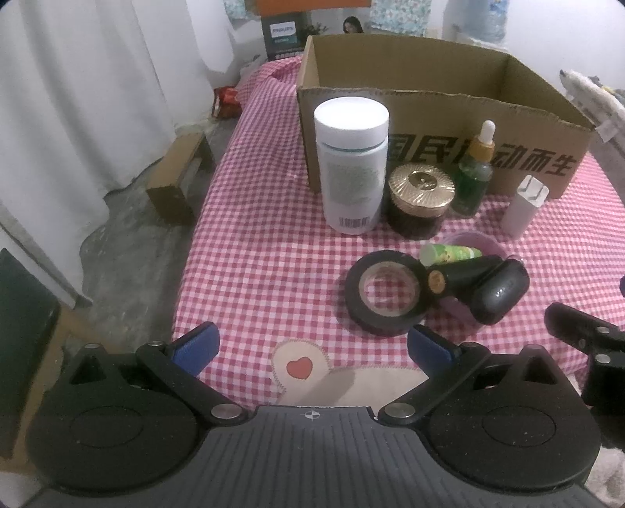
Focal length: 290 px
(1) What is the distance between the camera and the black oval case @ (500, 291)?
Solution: Close to 7.2 inches.
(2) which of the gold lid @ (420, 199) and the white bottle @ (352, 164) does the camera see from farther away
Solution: It would be the gold lid.
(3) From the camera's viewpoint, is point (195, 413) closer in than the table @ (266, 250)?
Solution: yes
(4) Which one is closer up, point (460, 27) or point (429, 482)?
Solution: That would be point (429, 482).
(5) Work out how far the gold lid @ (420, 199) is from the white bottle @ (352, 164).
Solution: Roughly 2.8 inches in a straight line.
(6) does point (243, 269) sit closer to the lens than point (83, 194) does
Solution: yes
